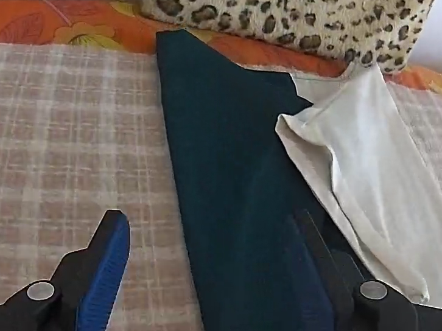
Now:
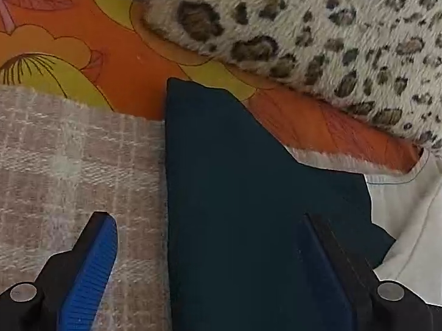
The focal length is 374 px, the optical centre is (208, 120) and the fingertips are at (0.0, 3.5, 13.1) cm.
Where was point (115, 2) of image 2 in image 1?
[124, 6]
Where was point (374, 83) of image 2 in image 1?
[289, 20]
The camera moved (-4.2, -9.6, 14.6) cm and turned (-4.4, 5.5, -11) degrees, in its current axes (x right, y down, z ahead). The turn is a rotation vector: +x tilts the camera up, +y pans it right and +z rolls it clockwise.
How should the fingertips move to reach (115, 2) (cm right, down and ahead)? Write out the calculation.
Same point in image 1: (124, 6)
Lens distortion: too large to triangulate
Depth ≈ 20.3 cm
Right of the camera ≈ -5.3 cm
Down from the camera ≈ -6.8 cm
From the fingertips = (right, down, depth) − fingertips = (-5.3, -6.8, 20.3) − (0.0, 3.5, 13.1) = (-5.3, -10.3, 7.2) cm
Between the fingers? no
